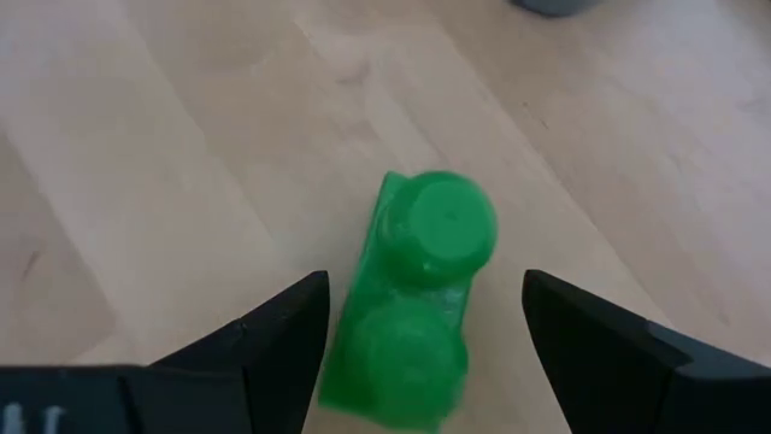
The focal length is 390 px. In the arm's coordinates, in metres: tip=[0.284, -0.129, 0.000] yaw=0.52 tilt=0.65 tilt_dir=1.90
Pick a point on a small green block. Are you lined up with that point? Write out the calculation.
Small green block: at (421, 306)
Going straight down, the gripper lands at: (425, 286)
Gap right in the picture ≈ -0.006 m
Gap up in the picture ≈ -0.006 m
Picture right, in the arm's axes = (cos(yaw), sin(yaw)) = (cos(0.52), sin(0.52)) = (0.868, 0.497)
Picture up, in the arm's axes = (-sin(yaw), cos(yaw)) = (-0.497, 0.868)
Move = gap right · picture right + gap up · picture up = -0.006 · (0.868, 0.497) + (-0.006) · (-0.497, 0.868) = (-0.002, -0.008) m
Goal = tip + move = (0.284, -0.129) + (-0.002, -0.008) = (0.282, -0.137) m
Distance to move = √((-0.002)² + (-0.008)²) = 0.008 m
Lined up (within 0.02 m)? 0.008 < 0.02, so yes
